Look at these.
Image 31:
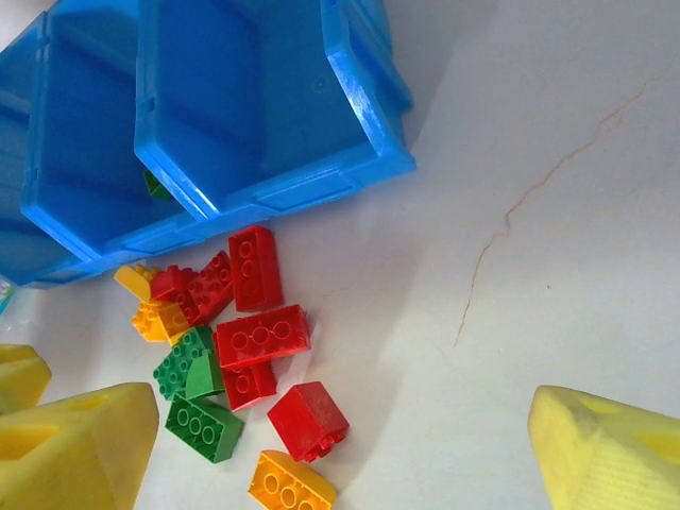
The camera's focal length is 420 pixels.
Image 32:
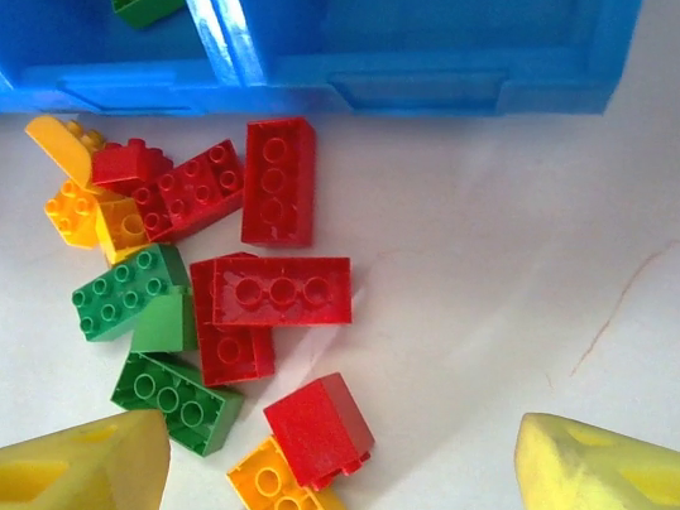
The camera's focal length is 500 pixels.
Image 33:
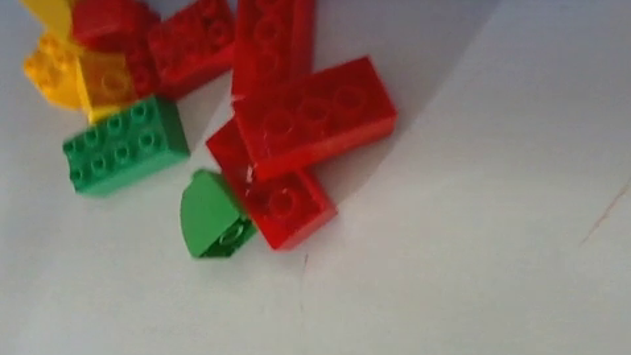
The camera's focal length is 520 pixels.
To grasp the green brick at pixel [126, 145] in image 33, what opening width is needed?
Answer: It measures about 1.4 in.
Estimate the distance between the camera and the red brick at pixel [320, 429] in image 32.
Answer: Around 8.6 in.
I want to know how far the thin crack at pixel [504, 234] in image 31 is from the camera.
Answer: It's 10.1 in away.
